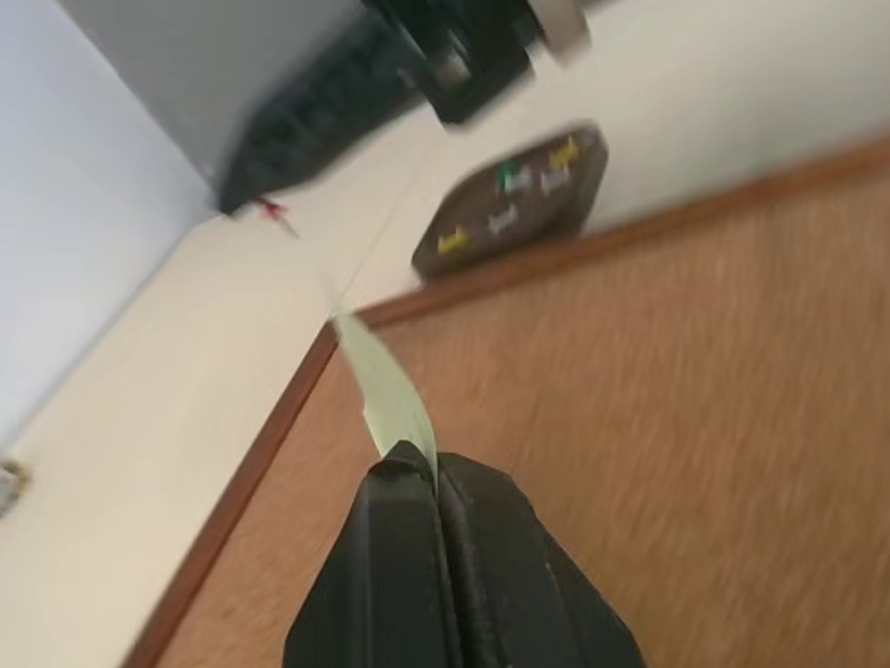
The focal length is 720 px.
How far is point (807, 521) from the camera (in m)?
0.14
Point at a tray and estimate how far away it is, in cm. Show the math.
Position in the image: (511, 201)
Endpoints: (413, 255), (605, 162)
Size in the image = √((605 - 413)² + (255 - 162)²) = 213 px
Physical size ≈ 9.5 cm
Distance = focal length × physical size / size in the image = 720 × 9.5 / 213 = 32.1 cm
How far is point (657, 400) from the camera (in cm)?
18.3
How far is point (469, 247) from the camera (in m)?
0.32
